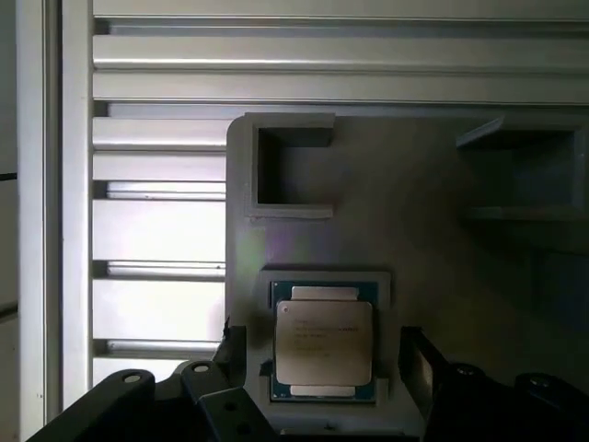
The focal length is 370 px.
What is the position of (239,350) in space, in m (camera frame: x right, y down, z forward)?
(-0.021, 0.047, 0.138)

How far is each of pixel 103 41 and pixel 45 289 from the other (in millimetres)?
126

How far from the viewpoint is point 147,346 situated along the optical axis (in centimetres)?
18.3

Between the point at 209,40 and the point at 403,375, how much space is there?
0.578ft

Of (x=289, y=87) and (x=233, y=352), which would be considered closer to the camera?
(x=233, y=352)

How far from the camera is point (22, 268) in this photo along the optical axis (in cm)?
17.9

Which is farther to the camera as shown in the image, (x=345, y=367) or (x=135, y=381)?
(x=345, y=367)

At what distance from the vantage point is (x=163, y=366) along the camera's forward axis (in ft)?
0.60

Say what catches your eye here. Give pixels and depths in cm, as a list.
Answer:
- cpu (324, 343): 15.8 cm
- grey plastic fixture (433, 250): 17.0 cm

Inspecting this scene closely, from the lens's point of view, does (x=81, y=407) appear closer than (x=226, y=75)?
Yes

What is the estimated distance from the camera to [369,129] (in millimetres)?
170

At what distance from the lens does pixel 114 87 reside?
17.7 cm

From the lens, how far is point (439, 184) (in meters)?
0.17

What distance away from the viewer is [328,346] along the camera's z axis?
158 mm

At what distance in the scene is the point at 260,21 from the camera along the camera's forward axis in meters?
0.18

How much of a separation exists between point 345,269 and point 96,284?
0.12 meters

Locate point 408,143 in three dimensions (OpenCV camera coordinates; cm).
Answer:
(5.3, -3.8, 16.9)

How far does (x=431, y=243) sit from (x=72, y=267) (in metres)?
0.18
